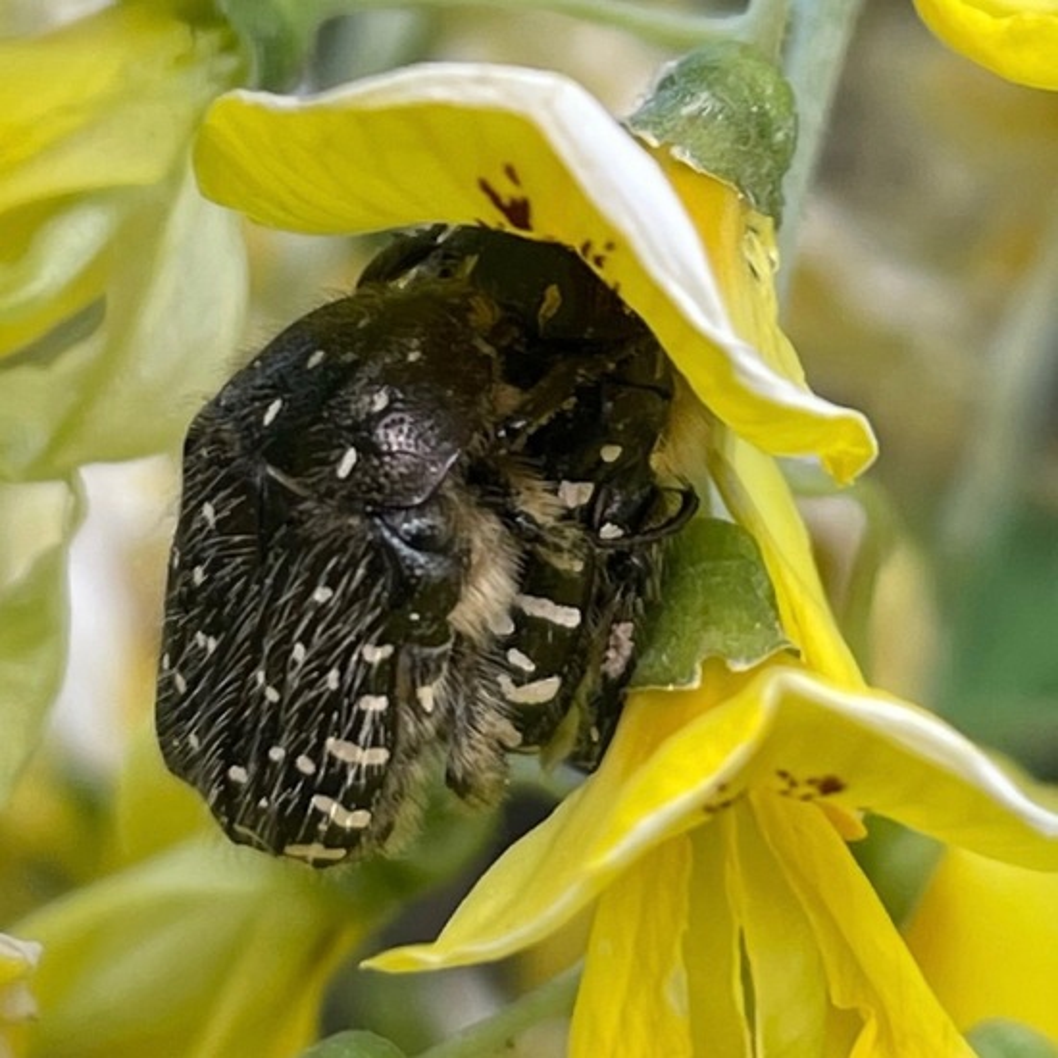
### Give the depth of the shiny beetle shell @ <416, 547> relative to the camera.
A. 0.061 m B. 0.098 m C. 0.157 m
A

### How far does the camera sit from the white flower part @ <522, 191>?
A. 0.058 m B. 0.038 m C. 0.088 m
A

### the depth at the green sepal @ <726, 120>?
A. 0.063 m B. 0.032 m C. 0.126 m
A

